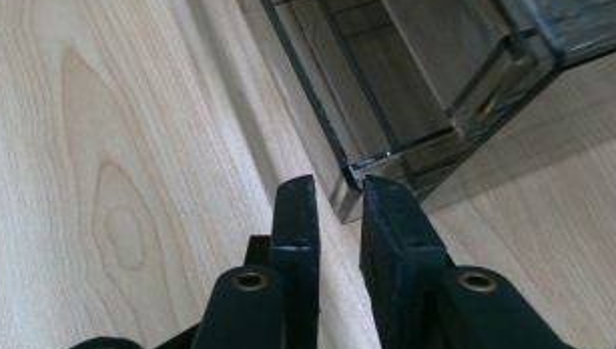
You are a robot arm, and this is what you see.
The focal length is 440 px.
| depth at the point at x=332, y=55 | 18.6 centimeters |
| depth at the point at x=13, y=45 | 18.6 centimeters |
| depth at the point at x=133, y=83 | 18.1 centimeters |
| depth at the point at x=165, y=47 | 18.8 centimeters |
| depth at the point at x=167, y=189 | 16.6 centimeters |
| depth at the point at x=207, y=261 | 15.7 centimeters |
